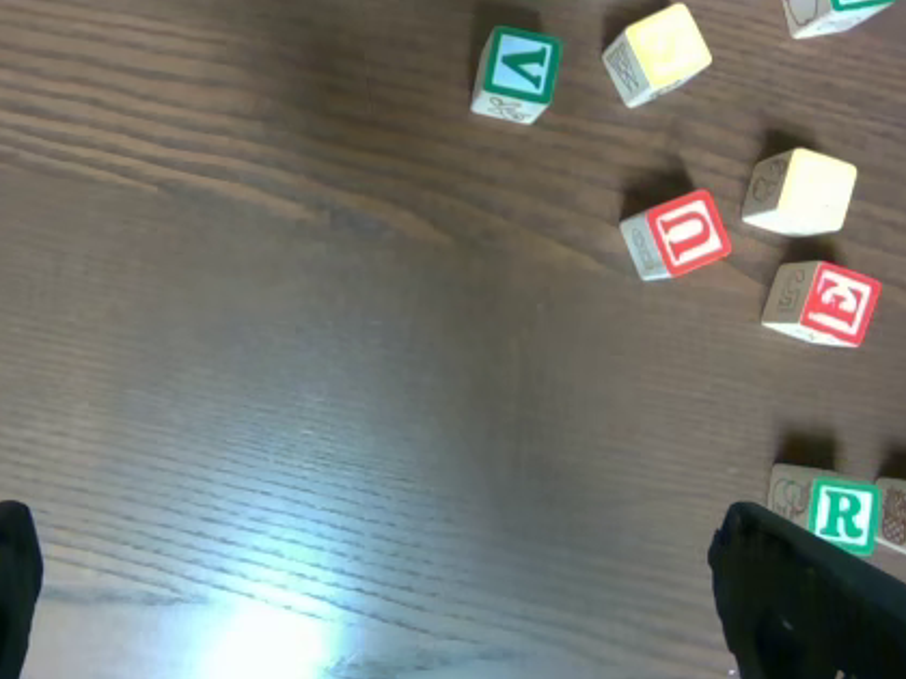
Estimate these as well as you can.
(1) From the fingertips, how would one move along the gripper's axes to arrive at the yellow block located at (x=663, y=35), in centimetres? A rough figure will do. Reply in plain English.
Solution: The move that takes the tool tip to the yellow block located at (x=663, y=35), in its own frame, is 13 cm to the right, 4 cm up and 25 cm forward.
